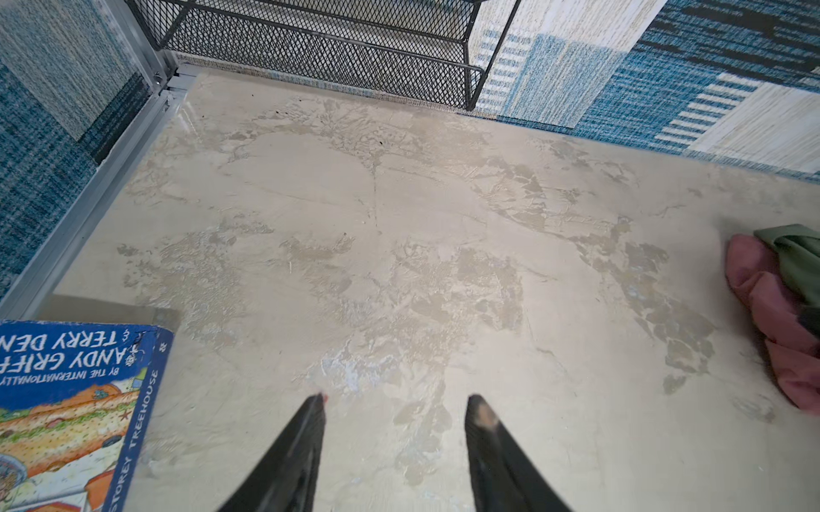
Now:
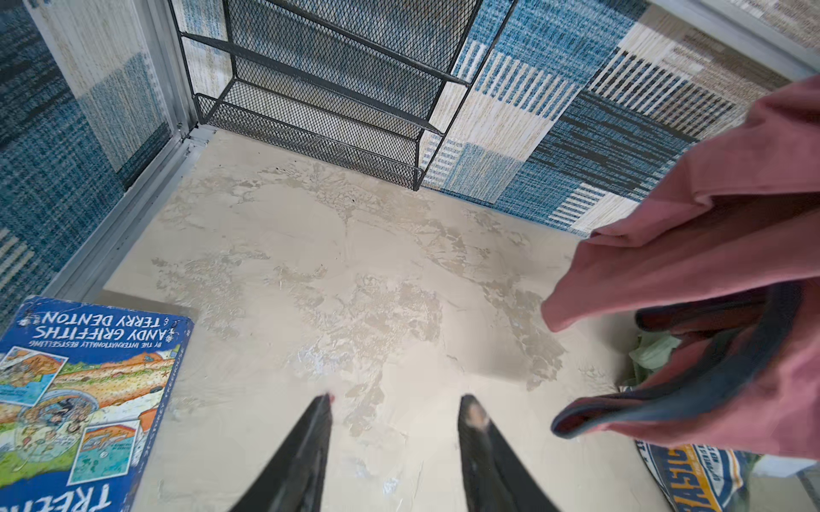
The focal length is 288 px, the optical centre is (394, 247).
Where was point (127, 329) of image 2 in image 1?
[69, 352]
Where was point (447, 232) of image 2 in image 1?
[515, 172]
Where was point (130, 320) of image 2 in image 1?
[72, 339]
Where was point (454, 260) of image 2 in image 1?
[529, 210]
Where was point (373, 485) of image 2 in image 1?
out of view
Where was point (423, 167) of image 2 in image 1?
[474, 83]
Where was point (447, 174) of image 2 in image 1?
[507, 92]
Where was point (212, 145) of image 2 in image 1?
[193, 93]
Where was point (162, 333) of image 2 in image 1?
[120, 353]
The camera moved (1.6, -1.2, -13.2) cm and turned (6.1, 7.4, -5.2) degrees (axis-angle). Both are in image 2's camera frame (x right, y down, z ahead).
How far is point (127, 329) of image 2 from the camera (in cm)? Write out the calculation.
Same point in image 1: (69, 352)
Lens distortion: small
With the camera's turn undone = (69, 352) rotated by (-6.1, -7.4, 5.2) degrees = (-63, 373)
Parallax in x = -63 − 127 = -190 px
Pixels from centre = -63 − 394 = -457 px
Depth = (focal length × move right − pixels from centre × move ahead) ÷ parallax = (288 × 1.6 − (-457) × (-13.2)) ÷ (-190) = (460.8 − 6032.4) ÷ (-190) = -5571.6 ÷ (-190) = 29.3 cm
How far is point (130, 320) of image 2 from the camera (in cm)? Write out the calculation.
Same point in image 1: (72, 339)
Lens distortion: small
With the camera's turn undone = (72, 339) rotated by (-6.1, -7.4, 5.2) degrees = (-54, 356)
Parallax in x = -54 − 130 = -184 px
Pixels from centre = -54 − 394 = -448 px
Depth = (focal length × move right − pixels from centre × move ahead) ÷ parallax = (288 × 1.6 − (-448) × (-13.2)) ÷ (-184) = (460.8 − 5913.6) ÷ (-184) = -5452.8 ÷ (-184) = 29.6 cm
